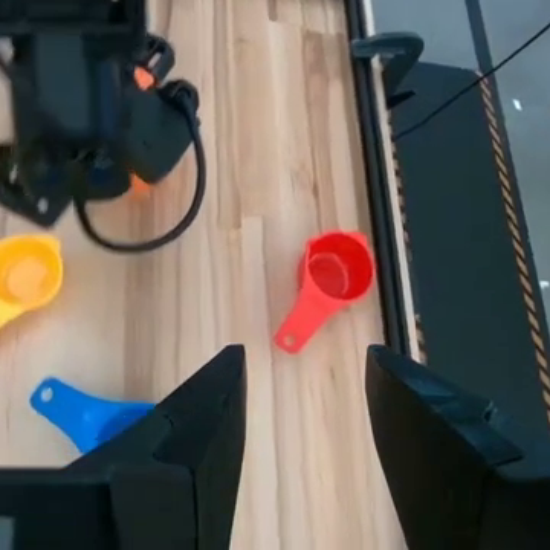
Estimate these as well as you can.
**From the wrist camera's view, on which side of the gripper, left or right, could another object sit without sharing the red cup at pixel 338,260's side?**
left

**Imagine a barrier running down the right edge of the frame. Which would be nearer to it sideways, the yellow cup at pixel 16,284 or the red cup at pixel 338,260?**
the red cup

